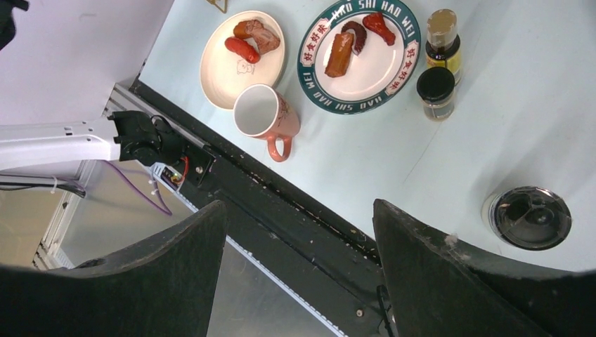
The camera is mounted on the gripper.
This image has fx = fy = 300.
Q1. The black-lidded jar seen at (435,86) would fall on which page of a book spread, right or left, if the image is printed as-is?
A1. Right.

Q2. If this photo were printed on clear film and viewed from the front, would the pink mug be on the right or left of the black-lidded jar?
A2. Left.

